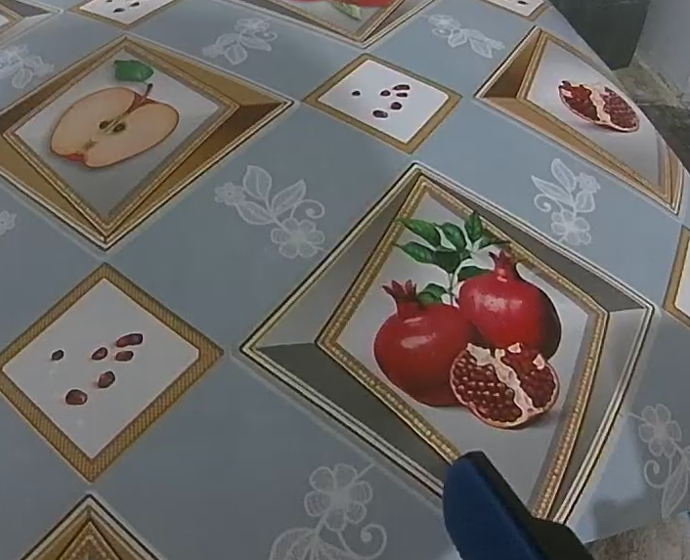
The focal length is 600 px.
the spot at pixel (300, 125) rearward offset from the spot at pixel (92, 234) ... 58 mm
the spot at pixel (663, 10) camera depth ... 1233 mm
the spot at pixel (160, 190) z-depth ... 263 mm
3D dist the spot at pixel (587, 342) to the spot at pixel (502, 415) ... 55 mm
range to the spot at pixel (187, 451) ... 189 mm
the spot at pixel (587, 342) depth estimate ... 235 mm
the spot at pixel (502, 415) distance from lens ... 210 mm
